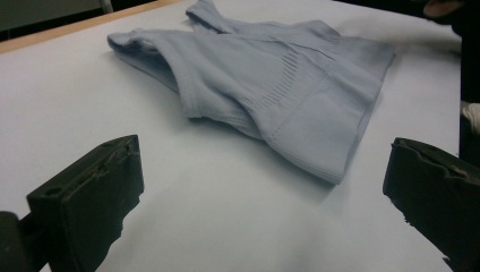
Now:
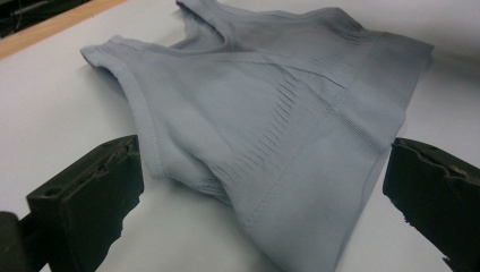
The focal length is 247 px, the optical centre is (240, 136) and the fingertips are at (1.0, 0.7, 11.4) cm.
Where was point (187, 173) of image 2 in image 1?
[217, 106]
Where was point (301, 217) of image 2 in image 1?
[313, 136]
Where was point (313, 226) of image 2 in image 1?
[323, 142]
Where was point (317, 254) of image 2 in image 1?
[330, 158]
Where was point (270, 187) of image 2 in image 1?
[286, 115]
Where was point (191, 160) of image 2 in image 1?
[220, 96]
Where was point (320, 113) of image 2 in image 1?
[318, 77]
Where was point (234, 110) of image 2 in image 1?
[251, 69]
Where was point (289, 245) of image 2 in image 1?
[307, 151]
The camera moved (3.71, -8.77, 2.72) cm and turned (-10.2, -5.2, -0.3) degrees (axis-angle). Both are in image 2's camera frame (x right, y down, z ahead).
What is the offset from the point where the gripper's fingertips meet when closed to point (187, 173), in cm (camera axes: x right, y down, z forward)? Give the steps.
In image 1: (217, 106)
Lens distortion: small
Corrected for the turn = (217, 106) rotated by (10.2, 5.2, 0.3) degrees = (239, 60)
Parallax in y = 60 - 173 = -113 px
Pixels from centre = 60 - 136 = -76 px
Depth = (focal length * move down - pixels from centre * move ahead) / parallax = (247 * (-8.77) - (-76) * 2.72) / (-113) = (-2166.19 - (-206.72)) / (-113) = -1959.47 / (-113) = 17.3 cm
Right of the camera = (x - centre x) * depth / focal length = (187 - 240) * 17.3 / 247 = -3.7 cm
Down from the camera = (y - centre y) * depth / focal length = (173 - 136) * 17.3 / 247 = 2.6 cm
From the fingertips = (right, down, depth) - fingertips = (-3.7, 2.6, 17.3) - (1.0, 0.7, 11.4) = (-4.7, 1.9, 5.9) cm
Between the fingers? no
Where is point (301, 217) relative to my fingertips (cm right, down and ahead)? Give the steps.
In image 1: (313, 136)
Lens distortion: small
Corrected for the turn = (313, 136) rotated by (10.2, 5.2, 0.3) degrees = (340, 91)
Parallax in y = 91 - 217 = -126 px
Pixels from centre = 91 - 136 = -45 px
Depth = (focal length * move down - pixels from centre * move ahead) / parallax = (247 * (-8.77) - (-45) * 2.72) / (-126) = (-2166.19 - (-122.4)) / (-126) = -2043.79 / (-126) = 16.2 cm
Right of the camera = (x - centre x) * depth / focal length = (301 - 240) * 16.2 / 247 = 4.0 cm
Down from the camera = (y - centre y) * depth / focal length = (217 - 136) * 16.2 / 247 = 5.3 cm
From the fingertips = (right, down, depth) - fingertips = (4.0, 5.3, 16.2) - (1.0, 0.7, 11.4) = (3.0, 4.6, 4.8) cm
Between the fingers? no
